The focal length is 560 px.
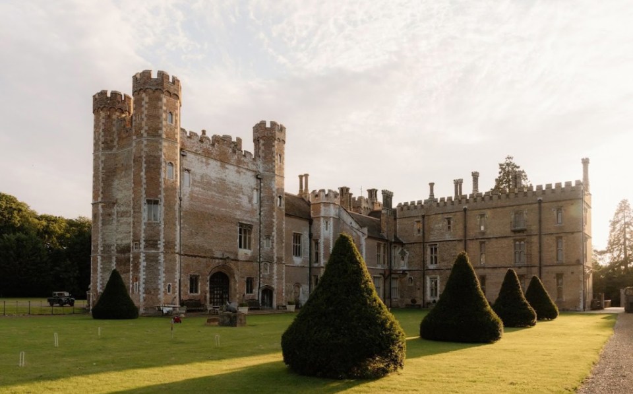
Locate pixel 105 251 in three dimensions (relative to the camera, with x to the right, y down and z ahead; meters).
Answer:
(-12.99, 3.32, 34.53)

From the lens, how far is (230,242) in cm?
3753

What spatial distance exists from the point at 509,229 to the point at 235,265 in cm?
2305

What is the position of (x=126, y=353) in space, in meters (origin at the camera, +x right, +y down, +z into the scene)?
(-5.00, 4.11, 14.77)

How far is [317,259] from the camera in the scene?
44.0 m

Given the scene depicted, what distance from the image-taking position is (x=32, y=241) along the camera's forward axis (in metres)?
60.4

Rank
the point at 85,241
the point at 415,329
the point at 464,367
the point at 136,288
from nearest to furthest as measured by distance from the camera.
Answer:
the point at 464,367
the point at 415,329
the point at 136,288
the point at 85,241

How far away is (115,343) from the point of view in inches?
669

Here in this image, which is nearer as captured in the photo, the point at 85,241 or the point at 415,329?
the point at 415,329

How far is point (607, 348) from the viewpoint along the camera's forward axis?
17.7 metres

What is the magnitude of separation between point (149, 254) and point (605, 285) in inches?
1922

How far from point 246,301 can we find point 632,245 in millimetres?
48760

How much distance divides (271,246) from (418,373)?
28.6 meters

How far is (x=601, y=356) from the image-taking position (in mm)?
15719

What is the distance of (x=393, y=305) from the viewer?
50906 millimetres

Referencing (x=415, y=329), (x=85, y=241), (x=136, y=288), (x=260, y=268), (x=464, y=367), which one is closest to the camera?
(x=464, y=367)

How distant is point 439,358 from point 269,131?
28690mm

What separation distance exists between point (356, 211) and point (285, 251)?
54.0 ft

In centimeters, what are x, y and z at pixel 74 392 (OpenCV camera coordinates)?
(-428, 345, 993)

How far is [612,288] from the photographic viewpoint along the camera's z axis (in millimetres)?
58562

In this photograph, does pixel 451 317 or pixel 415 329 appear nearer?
pixel 451 317

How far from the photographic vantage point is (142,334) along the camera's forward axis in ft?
65.8

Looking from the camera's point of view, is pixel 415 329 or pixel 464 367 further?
pixel 415 329
